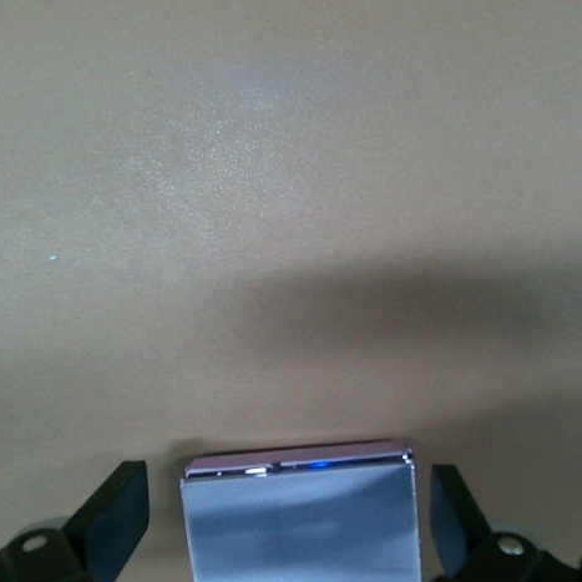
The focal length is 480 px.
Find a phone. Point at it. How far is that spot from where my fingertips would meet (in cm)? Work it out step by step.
Where the fingertips would meet: pixel (294, 476), depth ≈ 16.4 cm
Phone: pixel (315, 522), depth ≈ 15.1 cm
Ahead = object depth - fingertip depth = 15.1 - 16.4 = -1.3 cm
Right of the fingertips ≈ 0.8 cm
Down from the fingertips ≈ 1.0 cm
Straight-line distance = √(ahead² + right² + down²) = √((-1.3)² + 0.8² + 1.0²) = 1.8 cm
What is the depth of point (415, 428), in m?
0.163
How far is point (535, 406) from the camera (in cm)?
16.0
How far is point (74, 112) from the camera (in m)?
0.157
